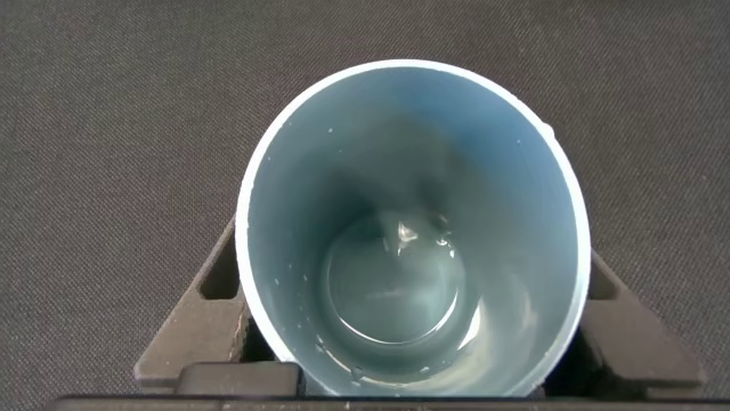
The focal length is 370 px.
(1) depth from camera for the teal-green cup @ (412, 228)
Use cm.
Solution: 14.2 centimetres
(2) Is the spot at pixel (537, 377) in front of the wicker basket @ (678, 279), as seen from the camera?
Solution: I don't see the wicker basket anywhere in the frame.
